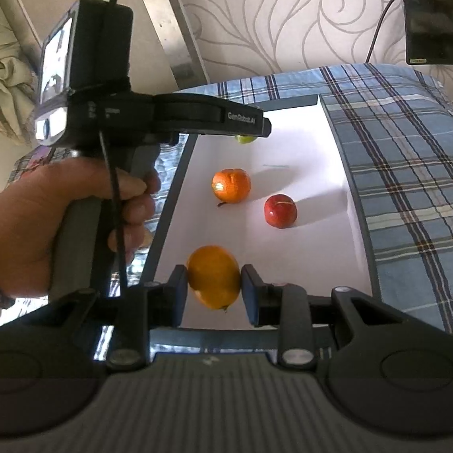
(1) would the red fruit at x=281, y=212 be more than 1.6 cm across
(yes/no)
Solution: yes
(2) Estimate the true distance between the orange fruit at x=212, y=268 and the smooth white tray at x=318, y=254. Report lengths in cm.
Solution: 14.3 cm
